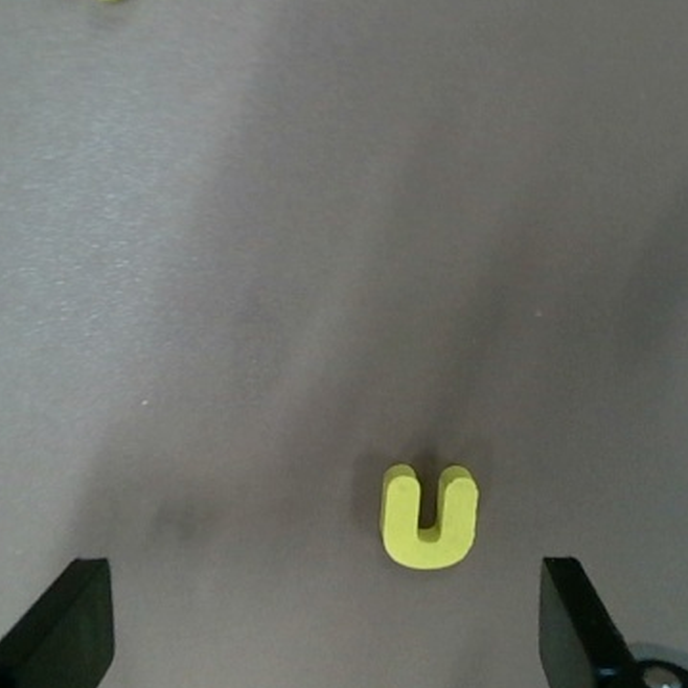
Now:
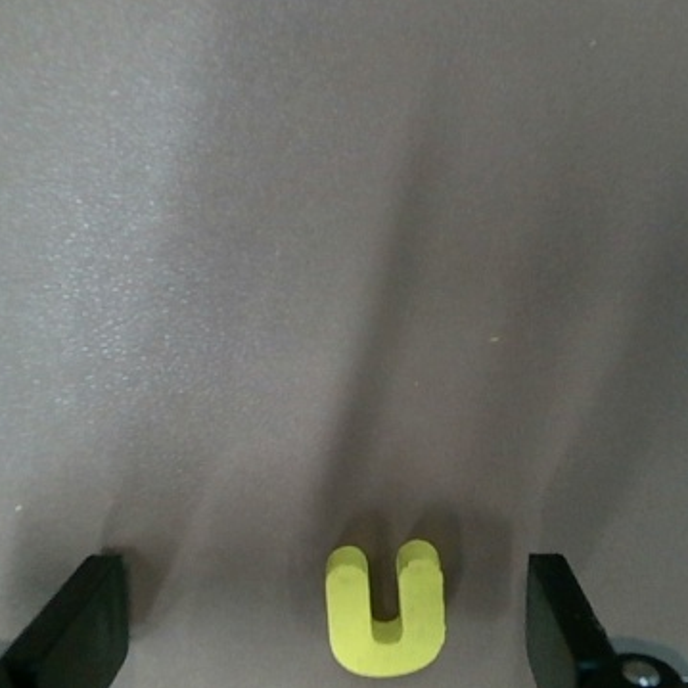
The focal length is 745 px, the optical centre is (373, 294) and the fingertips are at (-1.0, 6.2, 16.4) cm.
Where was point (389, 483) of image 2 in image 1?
[442, 420]
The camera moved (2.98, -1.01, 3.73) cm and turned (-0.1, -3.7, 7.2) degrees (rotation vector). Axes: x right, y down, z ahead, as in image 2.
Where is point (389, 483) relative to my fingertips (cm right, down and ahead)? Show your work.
Match in image 1: (442, 420)
Lens distortion: small
Corrected for the turn = (442, 420) rotated by (0.1, 3.7, -7.2) degrees = (506, 407)
Shift in x = 506 - 389 = 117 px
Pixels from centre = 506 - 373 = 133 px
Depth = (focal length * move right - pixels from centre * move ahead) / shift = (745 * 2.98 - 133 * 3.73) / 117 = (2220.1 - 496.09) / 117 = 1724.01 / 117 = 14.7 cm
Right of the camera = (x - centre x) * depth / focal length = (389 - 373) * 14.7 / 745 = 0.3 cm
Down from the camera = (y - centre y) * depth / focal length = (483 - 294) * 14.7 / 745 = 3.7 cm
From the fingertips = (right, down, depth) - fingertips = (0.3, 3.7, 14.7) - (-1.0, 6.2, 16.4) = (1.3, -2.5, -1.7) cm
Between the fingers? no
